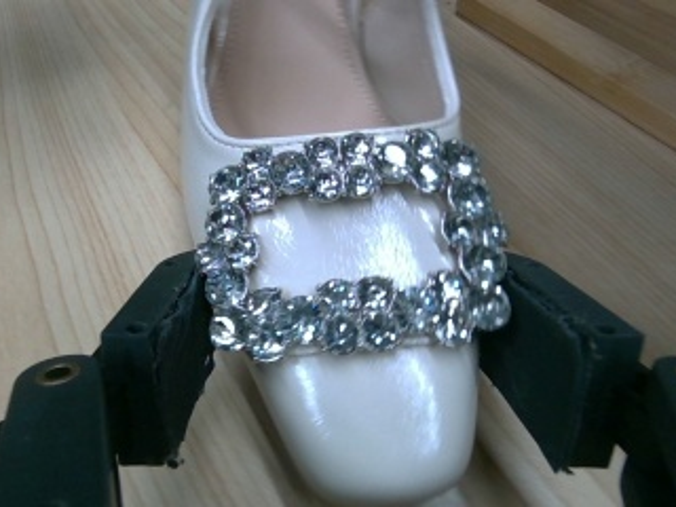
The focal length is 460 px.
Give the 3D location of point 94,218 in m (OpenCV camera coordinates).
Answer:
(-0.078, -0.011, 0.141)

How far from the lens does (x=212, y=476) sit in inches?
3.90

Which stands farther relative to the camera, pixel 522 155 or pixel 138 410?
pixel 522 155

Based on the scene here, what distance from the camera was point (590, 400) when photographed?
0.226 feet

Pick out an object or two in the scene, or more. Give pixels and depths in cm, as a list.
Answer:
- square crystal buckle (349, 248): 8.2 cm

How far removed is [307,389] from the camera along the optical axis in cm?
7.5

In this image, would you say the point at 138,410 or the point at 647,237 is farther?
the point at 647,237

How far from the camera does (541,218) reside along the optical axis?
5.64 inches

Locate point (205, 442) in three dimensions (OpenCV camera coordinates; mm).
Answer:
(-30, 43, 103)

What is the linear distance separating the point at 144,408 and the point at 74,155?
0.128 meters

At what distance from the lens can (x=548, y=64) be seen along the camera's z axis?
7.31 inches

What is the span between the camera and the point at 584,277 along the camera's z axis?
0.131 metres

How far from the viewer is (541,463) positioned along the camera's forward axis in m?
0.103

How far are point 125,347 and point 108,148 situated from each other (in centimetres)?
12.1

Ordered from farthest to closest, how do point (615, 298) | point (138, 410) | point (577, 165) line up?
1. point (577, 165)
2. point (615, 298)
3. point (138, 410)

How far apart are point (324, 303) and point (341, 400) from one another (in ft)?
0.053

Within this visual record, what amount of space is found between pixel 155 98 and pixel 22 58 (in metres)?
0.076

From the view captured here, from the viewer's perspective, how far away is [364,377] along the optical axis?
0.076m
